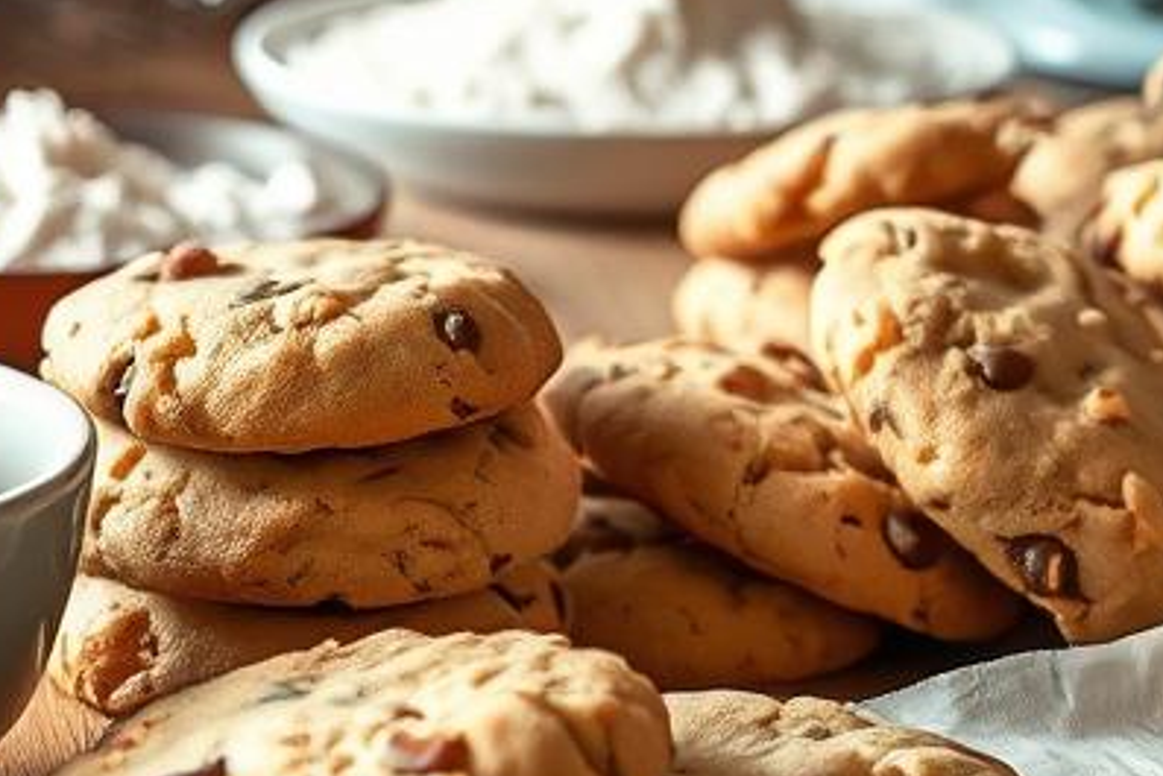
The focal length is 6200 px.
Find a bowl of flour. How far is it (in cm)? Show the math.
Position in the image: (593, 65)
Edge pixels: (244, 77), (1006, 48)
Size in the image = √((1006 - 244)² + (77 - 48)²) = 763 px
True size ≈ 21.9 cm
Depth = focal length × true size / size in the image = 6200 × 21.9 / 763 = 178.0 cm
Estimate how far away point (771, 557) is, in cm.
142.8
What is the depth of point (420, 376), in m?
1.379
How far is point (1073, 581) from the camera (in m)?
1.417
